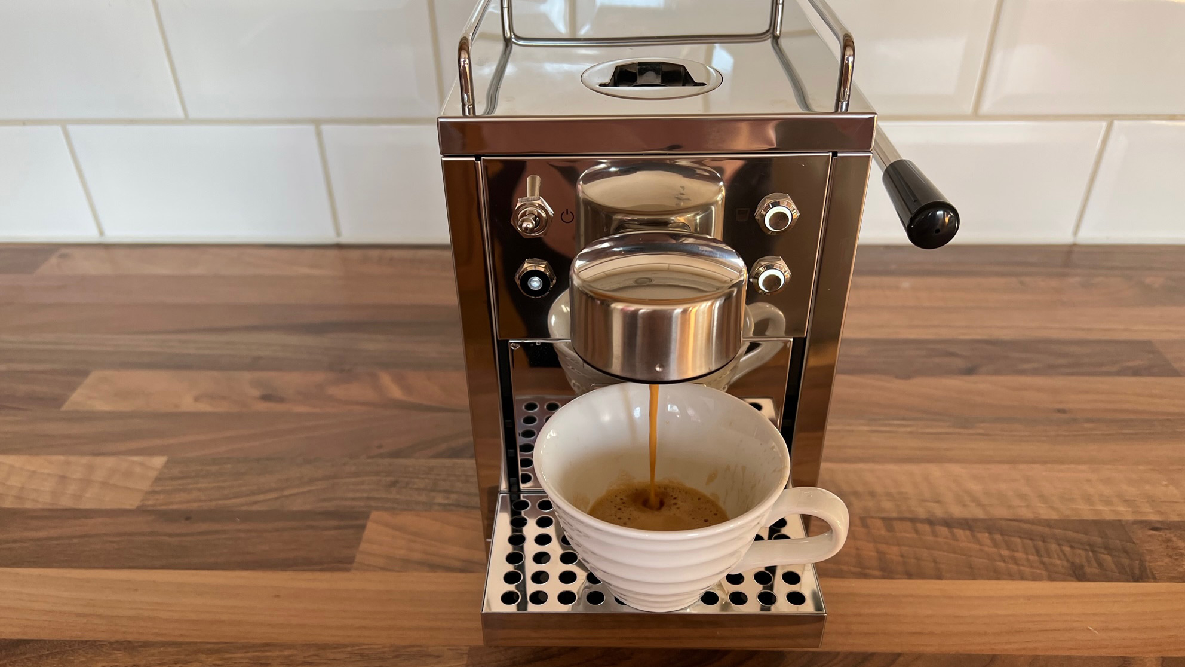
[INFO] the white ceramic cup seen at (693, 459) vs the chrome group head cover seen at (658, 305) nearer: The chrome group head cover
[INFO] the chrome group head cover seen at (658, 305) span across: 5.5 centimetres
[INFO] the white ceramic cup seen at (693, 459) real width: 8.6 centimetres
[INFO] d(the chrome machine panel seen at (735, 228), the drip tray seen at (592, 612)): 15.2 centimetres
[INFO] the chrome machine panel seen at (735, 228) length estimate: 12.1 centimetres
